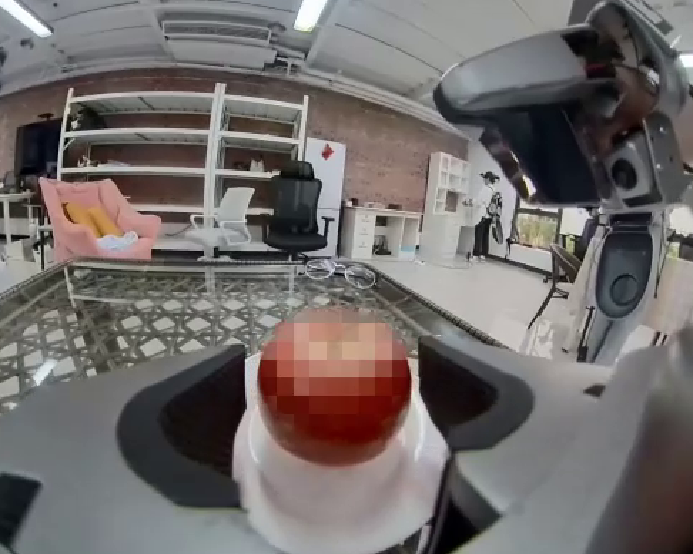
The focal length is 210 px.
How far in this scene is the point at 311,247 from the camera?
1.497m

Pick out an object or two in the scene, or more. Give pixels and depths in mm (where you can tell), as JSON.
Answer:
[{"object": "plate", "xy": [338, 513]}, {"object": "apple", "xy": [332, 389], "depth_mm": 64}]

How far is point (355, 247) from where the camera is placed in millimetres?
2441

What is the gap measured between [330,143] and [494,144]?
2.282 m

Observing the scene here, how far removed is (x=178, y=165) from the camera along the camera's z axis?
169.3 cm

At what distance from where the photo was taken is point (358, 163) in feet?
8.443

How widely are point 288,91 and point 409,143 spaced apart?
73.72 inches

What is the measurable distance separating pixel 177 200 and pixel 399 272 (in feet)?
8.293

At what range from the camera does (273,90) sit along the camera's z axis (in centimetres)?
184.3

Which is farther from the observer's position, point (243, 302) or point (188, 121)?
point (188, 121)

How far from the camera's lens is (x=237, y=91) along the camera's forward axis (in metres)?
1.689

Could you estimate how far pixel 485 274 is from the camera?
8.226ft

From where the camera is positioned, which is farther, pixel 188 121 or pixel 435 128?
pixel 435 128

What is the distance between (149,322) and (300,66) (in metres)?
2.812

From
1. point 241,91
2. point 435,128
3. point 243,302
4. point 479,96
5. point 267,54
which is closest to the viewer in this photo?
point 479,96

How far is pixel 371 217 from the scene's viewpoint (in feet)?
7.901

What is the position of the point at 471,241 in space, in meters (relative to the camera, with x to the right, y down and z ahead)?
(1.956, -0.501, 3.143)

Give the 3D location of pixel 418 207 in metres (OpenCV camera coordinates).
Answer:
(1.136, -1.056, 3.173)
